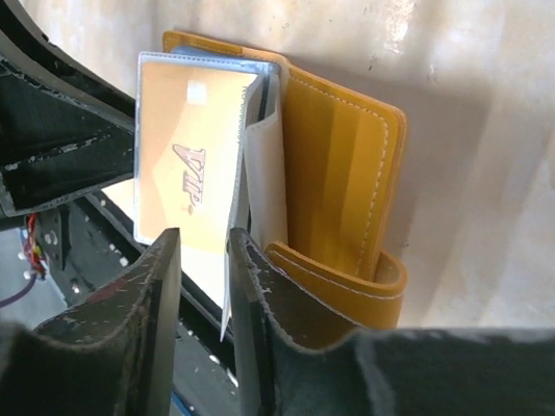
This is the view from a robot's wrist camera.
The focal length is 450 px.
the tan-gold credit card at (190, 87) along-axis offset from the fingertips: 6.7 cm
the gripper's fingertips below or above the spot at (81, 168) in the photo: Below
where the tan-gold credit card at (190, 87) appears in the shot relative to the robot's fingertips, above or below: Above
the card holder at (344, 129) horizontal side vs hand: Right
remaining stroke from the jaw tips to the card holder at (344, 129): 2.7 cm
